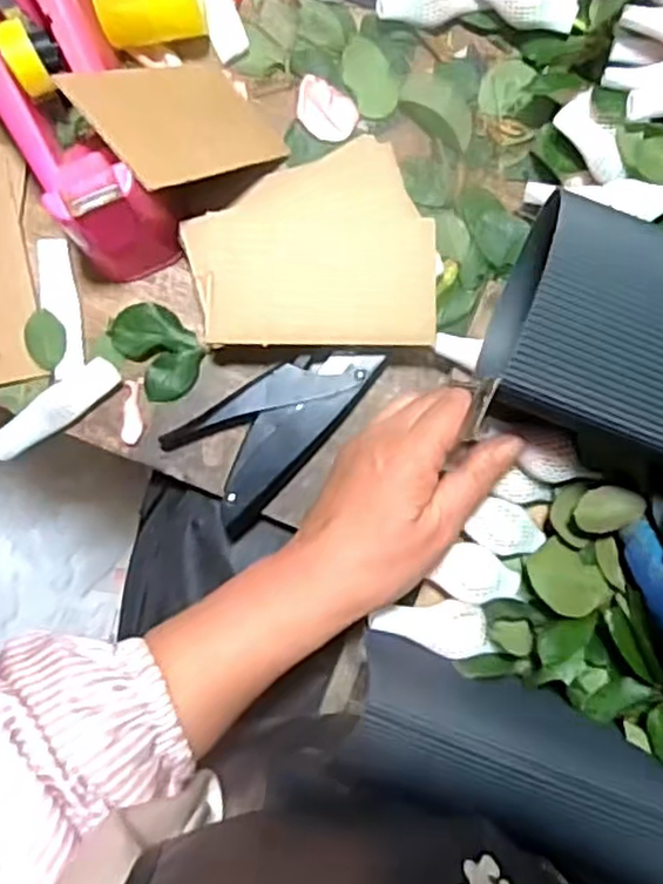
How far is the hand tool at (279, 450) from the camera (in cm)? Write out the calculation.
Edges: (160, 446), (387, 358)
Actual span across the view ≈ 15.5 cm
Apparent span = √((387 − 160)² + (446 − 358)²) = 243 px
Focal length ≈ 780 px
Distance = focal length × actual span / apparent span = 780 × 15.5 / 243 = 49.8 cm
